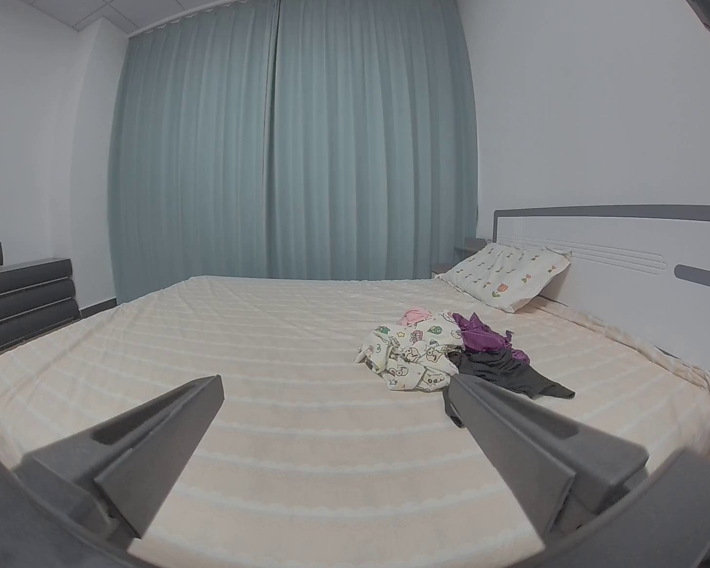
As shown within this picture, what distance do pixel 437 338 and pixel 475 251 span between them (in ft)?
4.17

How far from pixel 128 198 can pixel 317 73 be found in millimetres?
2006

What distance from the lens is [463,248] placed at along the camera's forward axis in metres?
1.85

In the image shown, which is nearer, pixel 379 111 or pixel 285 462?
pixel 285 462

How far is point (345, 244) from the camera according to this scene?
1836mm

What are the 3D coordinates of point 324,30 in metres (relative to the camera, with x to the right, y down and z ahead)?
(-0.202, -2.031, 1.422)

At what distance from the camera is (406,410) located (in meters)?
0.48

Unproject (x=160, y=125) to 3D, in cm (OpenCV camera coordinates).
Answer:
(-168.3, -134.9, 154.7)

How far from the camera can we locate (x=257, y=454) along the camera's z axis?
353mm

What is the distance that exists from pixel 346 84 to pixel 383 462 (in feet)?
7.03

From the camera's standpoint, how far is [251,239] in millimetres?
1806

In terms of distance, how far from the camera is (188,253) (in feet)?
6.03

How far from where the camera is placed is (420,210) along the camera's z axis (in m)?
1.82

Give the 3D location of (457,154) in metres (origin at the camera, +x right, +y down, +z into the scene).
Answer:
(0.810, -0.975, 1.724)

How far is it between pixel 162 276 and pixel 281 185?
53.74 inches

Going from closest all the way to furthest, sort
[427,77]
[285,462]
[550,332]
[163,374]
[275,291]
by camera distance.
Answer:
1. [285,462]
2. [163,374]
3. [550,332]
4. [275,291]
5. [427,77]

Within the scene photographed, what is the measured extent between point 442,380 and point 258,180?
5.867 ft

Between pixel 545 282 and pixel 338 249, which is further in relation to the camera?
pixel 338 249

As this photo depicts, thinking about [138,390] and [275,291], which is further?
[275,291]

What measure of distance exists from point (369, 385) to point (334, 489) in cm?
26.7

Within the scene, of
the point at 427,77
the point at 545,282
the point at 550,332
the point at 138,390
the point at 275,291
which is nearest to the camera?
the point at 138,390

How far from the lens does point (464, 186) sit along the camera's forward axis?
70.59 inches

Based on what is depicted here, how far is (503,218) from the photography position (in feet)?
4.65
